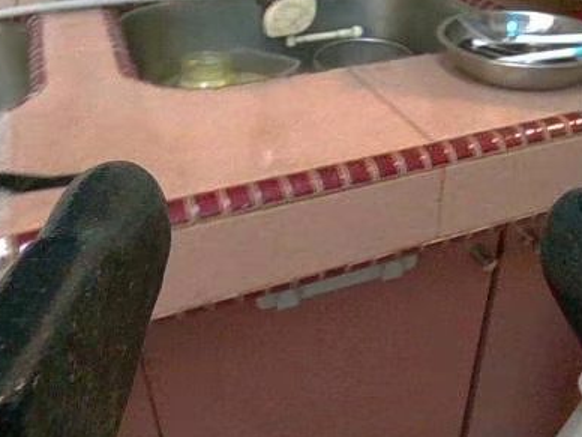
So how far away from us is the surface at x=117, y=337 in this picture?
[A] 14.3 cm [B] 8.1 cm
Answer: [B] 8.1 cm
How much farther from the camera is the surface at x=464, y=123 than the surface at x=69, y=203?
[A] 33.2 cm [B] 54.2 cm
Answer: [A] 33.2 cm
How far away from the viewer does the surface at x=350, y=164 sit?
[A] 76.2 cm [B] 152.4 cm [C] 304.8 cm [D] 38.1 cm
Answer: [D] 38.1 cm
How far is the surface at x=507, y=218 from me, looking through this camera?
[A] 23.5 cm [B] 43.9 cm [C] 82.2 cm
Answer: [B] 43.9 cm
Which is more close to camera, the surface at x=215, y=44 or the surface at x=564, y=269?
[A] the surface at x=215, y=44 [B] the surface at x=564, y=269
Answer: [B] the surface at x=564, y=269
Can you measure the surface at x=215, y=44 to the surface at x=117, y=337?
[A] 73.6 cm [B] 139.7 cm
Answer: [A] 73.6 cm
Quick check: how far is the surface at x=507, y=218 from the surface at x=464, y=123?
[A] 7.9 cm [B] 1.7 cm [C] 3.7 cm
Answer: [A] 7.9 cm
